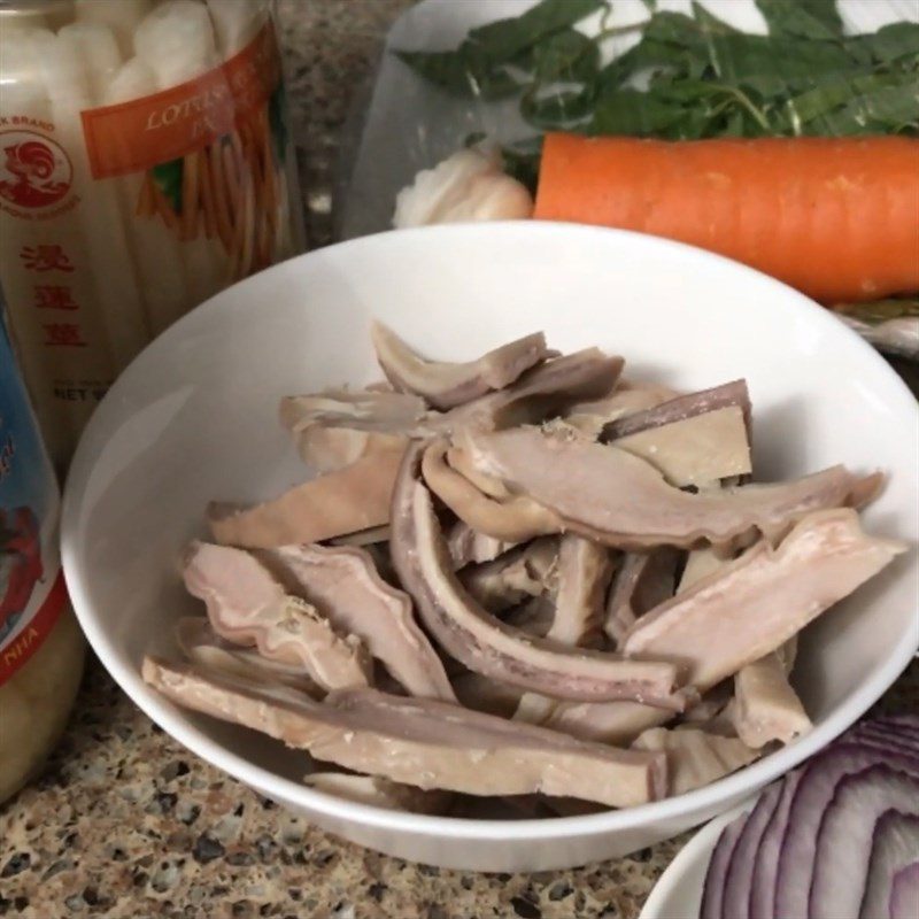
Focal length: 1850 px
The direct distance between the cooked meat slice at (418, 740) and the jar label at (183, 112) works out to 6 inches.
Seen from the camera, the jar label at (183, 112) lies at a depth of 17 inches.
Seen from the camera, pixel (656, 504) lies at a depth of 16 inches.
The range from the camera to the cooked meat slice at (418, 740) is 15 inches.
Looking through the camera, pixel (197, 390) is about 18 inches away.
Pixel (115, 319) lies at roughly 18 inches from the camera.
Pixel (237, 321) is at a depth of 18 inches.
